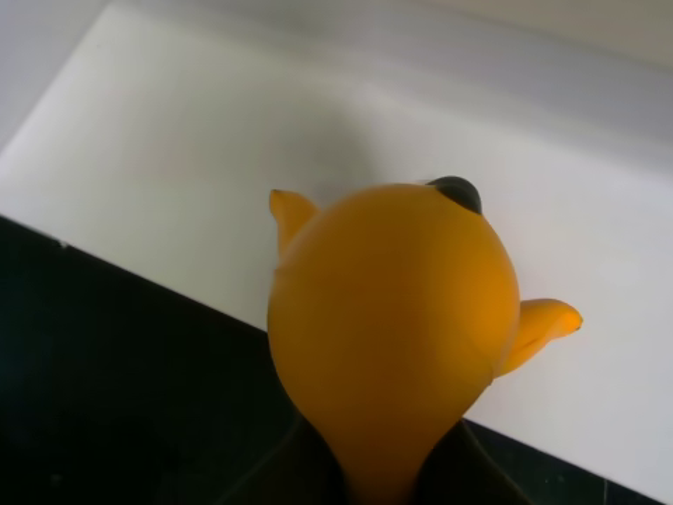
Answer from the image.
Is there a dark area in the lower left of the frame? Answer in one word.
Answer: Yes
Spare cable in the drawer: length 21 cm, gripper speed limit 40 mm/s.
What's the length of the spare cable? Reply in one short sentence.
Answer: The spare cable is 21 cm long.
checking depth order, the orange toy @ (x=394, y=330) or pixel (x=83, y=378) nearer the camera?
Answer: orange toy @ (x=394, y=330)
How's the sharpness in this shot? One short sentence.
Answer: The image is a bit soft, with little fine detail.
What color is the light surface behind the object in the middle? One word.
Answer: White
